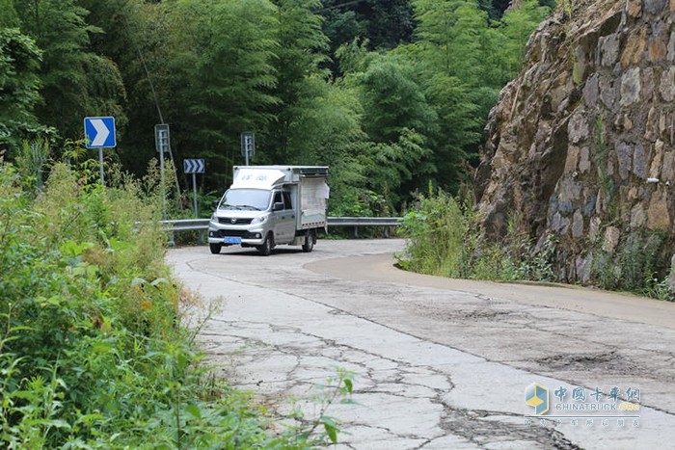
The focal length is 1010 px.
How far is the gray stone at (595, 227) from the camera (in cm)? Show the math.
Endpoints: (595, 216), (591, 241)
Actual span: about 39.8 cm
Apparent span = sqrt((595 - 591)^2 + (241 - 216)^2) = 25 px
Distance = focal length * actual span / apparent span = 1010 * 39.8 / 25 = 1607.9 cm
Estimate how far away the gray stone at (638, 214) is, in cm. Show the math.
Endpoints: (639, 202), (638, 226)
Actual span: about 34.4 cm
Apparent span = sqrt((639 - 638)^2 + (226 - 202)^2) = 24 px
Distance = focal length * actual span / apparent span = 1010 * 34.4 / 24 = 1447.7 cm
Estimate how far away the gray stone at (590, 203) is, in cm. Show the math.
Endpoints: (593, 194), (587, 216)
Actual span: about 36.2 cm
Apparent span = sqrt((593 - 587)^2 + (216 - 194)^2) = 23 px
Distance = focal length * actual span / apparent span = 1010 * 36.2 / 23 = 1589.7 cm
